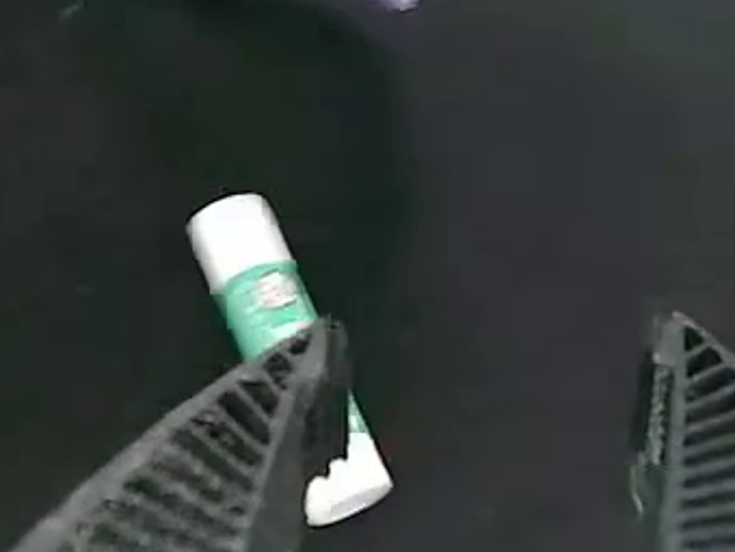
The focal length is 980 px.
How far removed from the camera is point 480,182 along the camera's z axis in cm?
27.9

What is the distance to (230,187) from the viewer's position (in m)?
0.264

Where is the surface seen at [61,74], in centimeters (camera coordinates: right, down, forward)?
(-8.3, -5.5, 26.7)

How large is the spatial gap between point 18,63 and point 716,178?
0.206 m

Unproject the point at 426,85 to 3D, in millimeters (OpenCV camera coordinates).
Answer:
(18, -58, 292)

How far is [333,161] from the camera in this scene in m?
0.275

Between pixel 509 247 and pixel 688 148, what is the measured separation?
76mm

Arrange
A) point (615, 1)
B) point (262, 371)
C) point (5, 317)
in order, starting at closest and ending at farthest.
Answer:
point (262, 371) < point (5, 317) < point (615, 1)

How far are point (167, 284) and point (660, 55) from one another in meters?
0.180

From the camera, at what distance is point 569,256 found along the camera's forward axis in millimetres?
274

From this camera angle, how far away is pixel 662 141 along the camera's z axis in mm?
300

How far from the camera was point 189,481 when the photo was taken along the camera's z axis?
103 mm

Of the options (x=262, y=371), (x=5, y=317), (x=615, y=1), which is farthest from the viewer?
(x=615, y=1)

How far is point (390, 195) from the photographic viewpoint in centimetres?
27.3

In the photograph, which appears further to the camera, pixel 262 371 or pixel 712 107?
pixel 712 107

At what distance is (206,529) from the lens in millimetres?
98

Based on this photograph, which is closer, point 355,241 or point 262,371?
point 262,371

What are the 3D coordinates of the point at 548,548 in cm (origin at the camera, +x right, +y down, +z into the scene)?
(4.4, 6.5, 24.1)

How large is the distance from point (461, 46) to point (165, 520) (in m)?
0.230

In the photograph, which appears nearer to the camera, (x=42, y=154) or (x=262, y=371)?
(x=262, y=371)

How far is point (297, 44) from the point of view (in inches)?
11.43

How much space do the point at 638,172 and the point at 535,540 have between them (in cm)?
11.5

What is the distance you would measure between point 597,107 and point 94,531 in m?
0.240
